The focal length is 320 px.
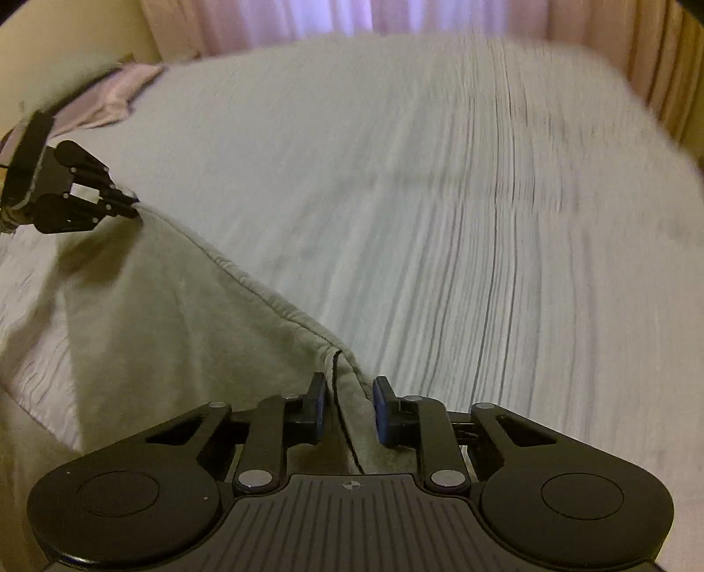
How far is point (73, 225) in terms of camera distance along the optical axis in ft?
0.910

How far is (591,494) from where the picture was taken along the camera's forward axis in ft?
0.146

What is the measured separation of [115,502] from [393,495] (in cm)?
5.4

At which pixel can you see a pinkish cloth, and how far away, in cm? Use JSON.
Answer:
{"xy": [105, 97], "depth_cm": 62.5}

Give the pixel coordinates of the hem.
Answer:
[247,281]

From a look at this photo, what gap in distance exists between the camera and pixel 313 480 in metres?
0.061

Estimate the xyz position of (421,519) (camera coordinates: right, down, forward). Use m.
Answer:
(0.013, 0.036, 0.048)

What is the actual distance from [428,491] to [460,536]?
0.047 feet

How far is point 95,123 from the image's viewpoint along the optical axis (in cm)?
62.4

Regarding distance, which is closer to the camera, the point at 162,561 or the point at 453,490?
the point at 162,561

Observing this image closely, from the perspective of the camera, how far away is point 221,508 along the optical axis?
51mm

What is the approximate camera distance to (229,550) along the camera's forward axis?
1.56 inches

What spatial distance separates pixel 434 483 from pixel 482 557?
21 mm

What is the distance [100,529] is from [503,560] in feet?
0.218

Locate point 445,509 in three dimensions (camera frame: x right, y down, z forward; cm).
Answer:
(1.8, 3.6, 5.1)

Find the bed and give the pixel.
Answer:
(440,198)

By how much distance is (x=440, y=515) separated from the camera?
0.049 metres

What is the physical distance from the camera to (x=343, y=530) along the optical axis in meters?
0.046
